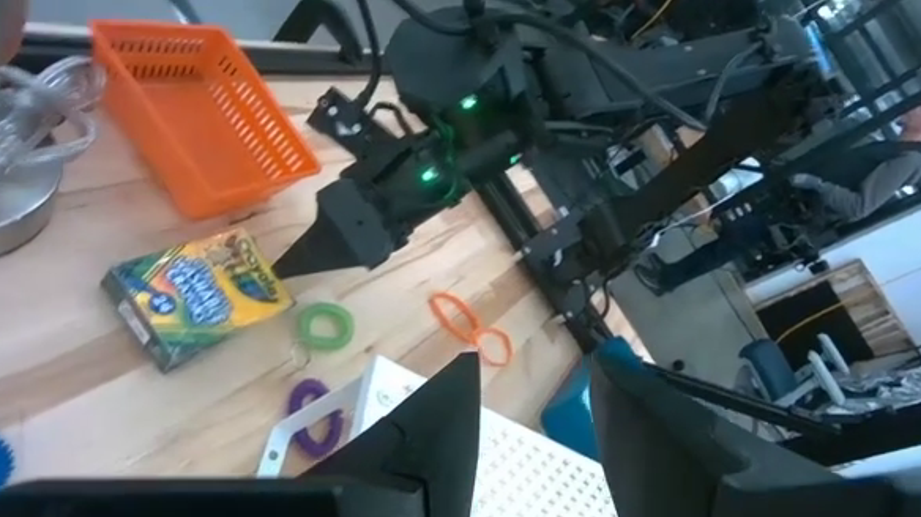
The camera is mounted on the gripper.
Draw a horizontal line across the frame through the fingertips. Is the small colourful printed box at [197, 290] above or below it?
The small colourful printed box at [197, 290] appears above the fingertips in the frame.
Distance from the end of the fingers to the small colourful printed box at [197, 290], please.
The gap is 32.3 cm.
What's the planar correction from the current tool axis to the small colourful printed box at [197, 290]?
The gripper should go 21.6 cm to the left and 7.0 cm down.
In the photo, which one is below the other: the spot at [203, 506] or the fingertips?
In the photo, the spot at [203, 506] is below the fingertips.
